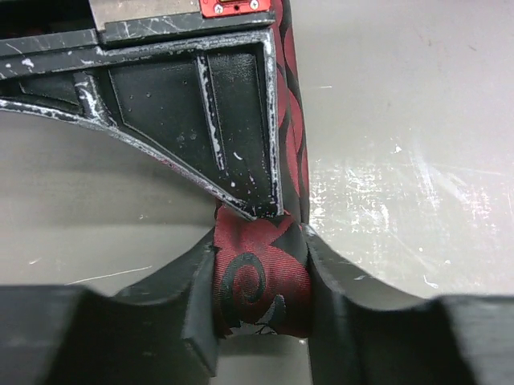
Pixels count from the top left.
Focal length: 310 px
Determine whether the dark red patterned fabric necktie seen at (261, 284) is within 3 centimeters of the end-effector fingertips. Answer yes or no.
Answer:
no
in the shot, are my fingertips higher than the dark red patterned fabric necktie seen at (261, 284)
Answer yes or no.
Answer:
yes
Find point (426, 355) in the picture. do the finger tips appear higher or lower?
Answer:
higher
